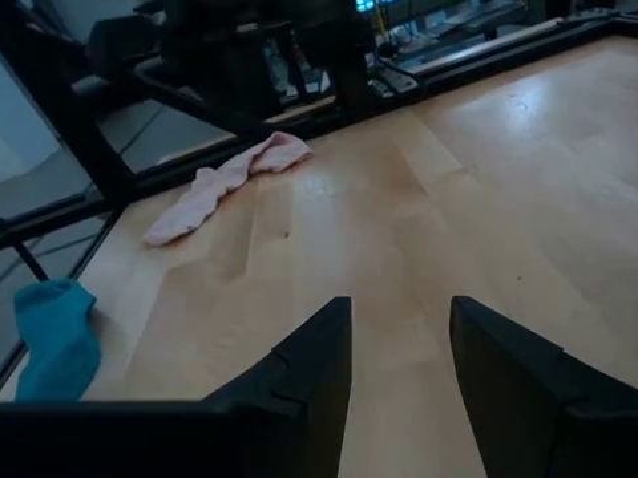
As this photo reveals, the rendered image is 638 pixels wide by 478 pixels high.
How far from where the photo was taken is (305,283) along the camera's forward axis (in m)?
0.337

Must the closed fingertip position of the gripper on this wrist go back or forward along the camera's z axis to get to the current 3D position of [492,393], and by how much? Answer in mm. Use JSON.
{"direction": "back", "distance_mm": 31}

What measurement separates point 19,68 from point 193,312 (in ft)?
1.361

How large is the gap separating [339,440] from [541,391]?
1.65 inches

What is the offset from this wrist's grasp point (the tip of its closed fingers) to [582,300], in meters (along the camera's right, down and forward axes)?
(0.129, 0.016, 0.123)

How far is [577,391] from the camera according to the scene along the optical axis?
5.8 cm

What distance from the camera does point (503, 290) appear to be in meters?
0.260

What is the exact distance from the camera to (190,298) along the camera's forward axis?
37.5 cm

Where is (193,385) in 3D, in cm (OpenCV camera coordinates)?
(-8.1, 9.6, 28.8)

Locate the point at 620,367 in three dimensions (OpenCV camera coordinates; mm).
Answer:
(144, 61, 192)

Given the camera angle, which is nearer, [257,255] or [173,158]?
[257,255]

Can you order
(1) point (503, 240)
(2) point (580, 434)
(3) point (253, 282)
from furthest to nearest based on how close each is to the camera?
(3) point (253, 282) → (1) point (503, 240) → (2) point (580, 434)

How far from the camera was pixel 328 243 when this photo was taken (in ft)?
1.217

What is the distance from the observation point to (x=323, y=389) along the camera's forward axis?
0.068 m

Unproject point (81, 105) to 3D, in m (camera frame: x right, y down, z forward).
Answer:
(-0.303, -0.172, 0.580)

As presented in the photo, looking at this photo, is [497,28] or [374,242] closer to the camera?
[374,242]

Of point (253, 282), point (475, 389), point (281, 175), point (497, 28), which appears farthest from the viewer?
point (497, 28)

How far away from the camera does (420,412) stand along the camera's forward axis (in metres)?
0.213

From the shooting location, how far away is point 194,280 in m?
0.397

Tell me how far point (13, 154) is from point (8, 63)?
4212 millimetres

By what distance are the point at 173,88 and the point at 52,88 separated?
145 mm

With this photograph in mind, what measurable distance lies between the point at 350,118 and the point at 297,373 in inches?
22.17

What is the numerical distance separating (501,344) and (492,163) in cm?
35.1

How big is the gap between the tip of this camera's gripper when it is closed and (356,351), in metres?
0.162

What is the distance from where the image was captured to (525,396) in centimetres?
6.4

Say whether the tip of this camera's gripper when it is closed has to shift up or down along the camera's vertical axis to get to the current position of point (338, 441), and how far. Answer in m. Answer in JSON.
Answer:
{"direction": "down", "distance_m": 0.020}

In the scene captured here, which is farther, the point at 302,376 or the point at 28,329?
the point at 28,329
